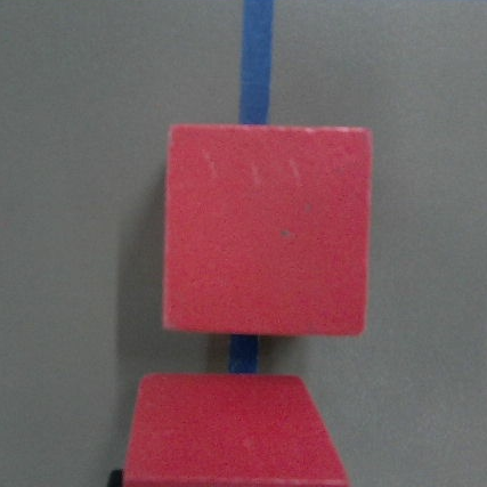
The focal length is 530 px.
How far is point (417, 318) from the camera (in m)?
0.178
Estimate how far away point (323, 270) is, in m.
0.130
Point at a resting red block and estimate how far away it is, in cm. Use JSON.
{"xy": [269, 232], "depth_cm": 12.9}
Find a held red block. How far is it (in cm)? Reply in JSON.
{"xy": [236, 431], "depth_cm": 13.1}
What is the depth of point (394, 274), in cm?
17.8
